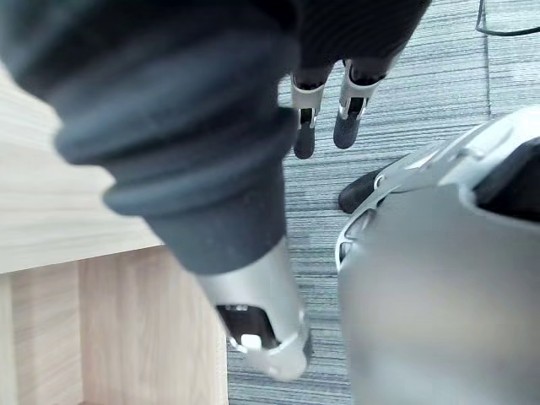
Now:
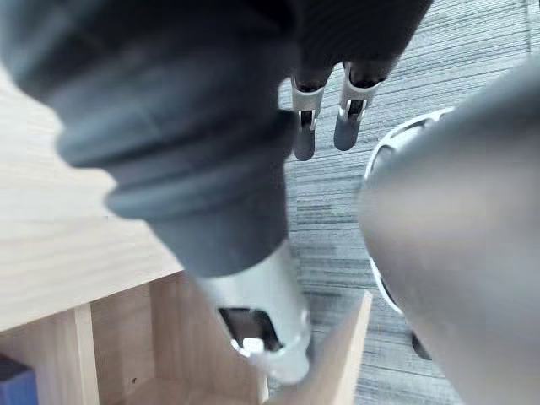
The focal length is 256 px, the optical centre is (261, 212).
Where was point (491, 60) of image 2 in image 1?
[455, 60]
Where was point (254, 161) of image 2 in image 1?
on the gripper
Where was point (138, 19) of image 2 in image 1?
on the gripper
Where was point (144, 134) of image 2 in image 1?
on the gripper
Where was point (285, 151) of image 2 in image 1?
on the gripper
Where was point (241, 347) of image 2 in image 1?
on the gripper
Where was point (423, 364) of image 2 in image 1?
hidden
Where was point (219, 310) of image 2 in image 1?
on the gripper
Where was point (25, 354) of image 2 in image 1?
out of view
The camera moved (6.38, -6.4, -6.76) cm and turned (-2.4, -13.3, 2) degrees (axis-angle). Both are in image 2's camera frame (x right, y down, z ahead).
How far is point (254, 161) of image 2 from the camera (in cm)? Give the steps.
Match in image 1: it moves with the camera, so can't triangulate
Estimated depth ≈ 4.4 cm
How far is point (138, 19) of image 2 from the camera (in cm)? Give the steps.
Match in image 1: it moves with the camera, so can't triangulate
Estimated depth ≈ 3.5 cm
